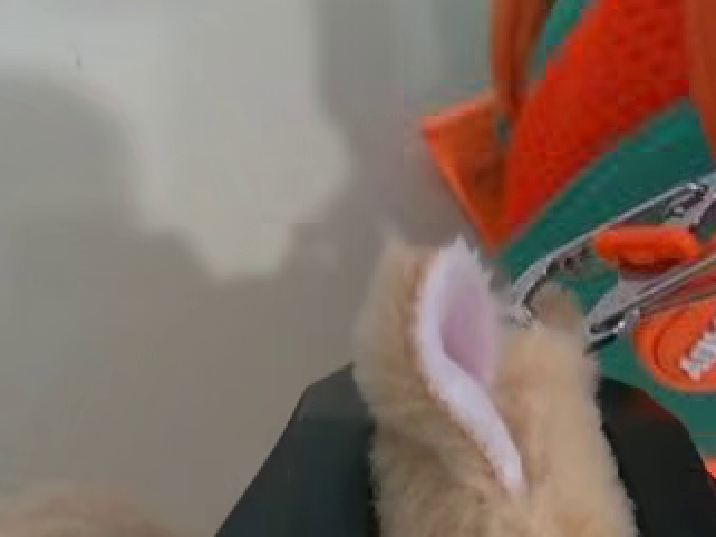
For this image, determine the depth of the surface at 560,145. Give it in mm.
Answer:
132mm
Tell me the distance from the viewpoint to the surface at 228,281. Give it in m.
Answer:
0.158m
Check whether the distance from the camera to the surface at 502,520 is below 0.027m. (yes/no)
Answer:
no
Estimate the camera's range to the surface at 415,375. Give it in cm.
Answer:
6.3cm
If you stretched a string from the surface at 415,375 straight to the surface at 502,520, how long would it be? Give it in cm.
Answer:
1.2cm
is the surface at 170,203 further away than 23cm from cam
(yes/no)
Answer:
no
